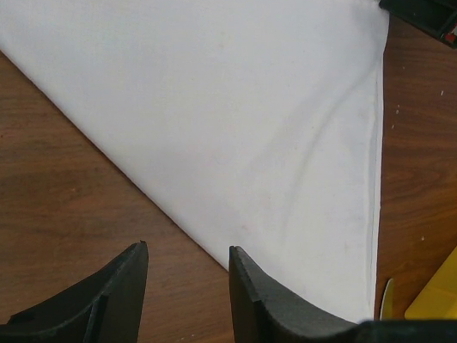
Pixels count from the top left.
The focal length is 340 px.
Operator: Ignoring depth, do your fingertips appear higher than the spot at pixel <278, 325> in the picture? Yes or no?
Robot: yes
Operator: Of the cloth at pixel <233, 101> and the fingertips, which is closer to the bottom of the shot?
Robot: the fingertips
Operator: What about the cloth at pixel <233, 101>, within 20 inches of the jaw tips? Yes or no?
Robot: yes
